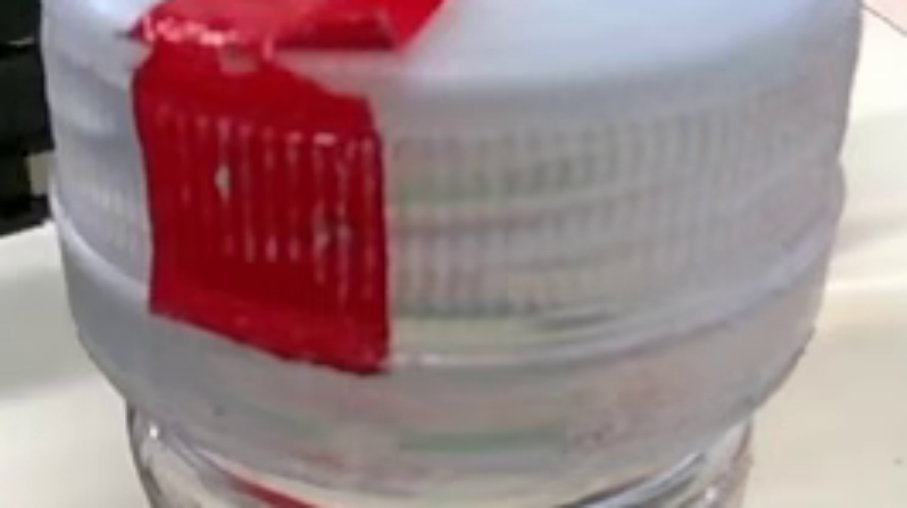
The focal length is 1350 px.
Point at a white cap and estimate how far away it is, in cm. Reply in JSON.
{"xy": [612, 114], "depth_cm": 5.5}
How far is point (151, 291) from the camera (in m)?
0.06
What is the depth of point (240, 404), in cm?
6.2
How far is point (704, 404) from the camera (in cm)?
6.2
